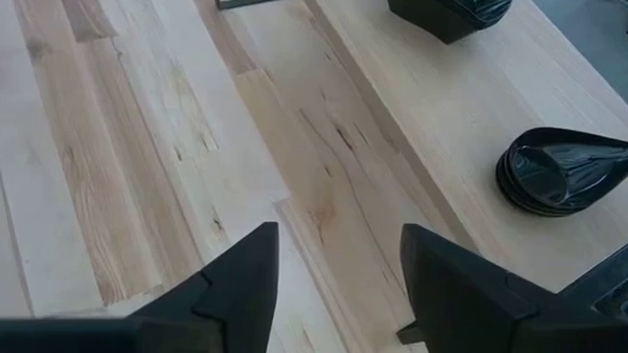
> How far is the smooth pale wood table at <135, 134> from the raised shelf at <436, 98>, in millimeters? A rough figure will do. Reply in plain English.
Straight-line distance, the smooth pale wood table at <135, 134> to the raised shelf at <436, 98>: 265 millimetres.
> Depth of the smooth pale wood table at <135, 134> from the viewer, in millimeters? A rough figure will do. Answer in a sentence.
Seen from the camera, the smooth pale wood table at <135, 134> lies at a depth of 358 millimetres.
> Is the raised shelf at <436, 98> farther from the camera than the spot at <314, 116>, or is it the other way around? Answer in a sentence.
Between the raised shelf at <436, 98> and the spot at <314, 116>, the greater distance from the camera belongs to the spot at <314, 116>.
